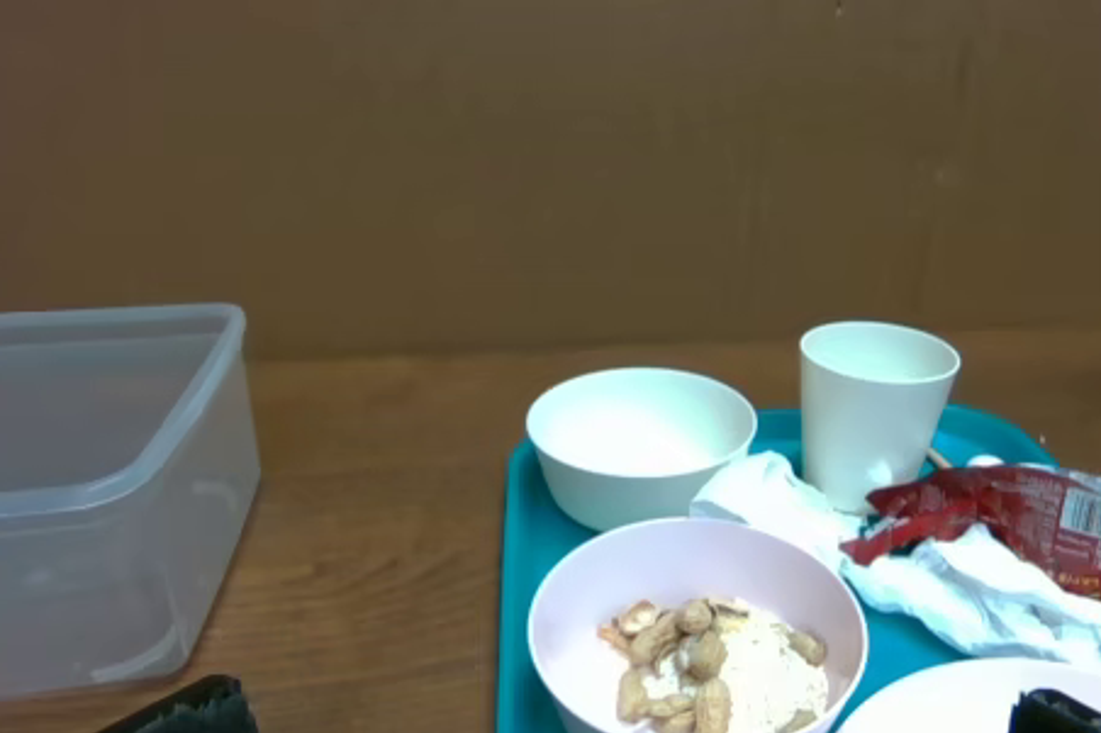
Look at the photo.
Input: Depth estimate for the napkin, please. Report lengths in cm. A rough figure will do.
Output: 32 centimeters.
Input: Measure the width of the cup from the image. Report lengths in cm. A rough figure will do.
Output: 6 centimeters or so.
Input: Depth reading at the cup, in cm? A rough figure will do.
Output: Somewhere near 42 centimeters.
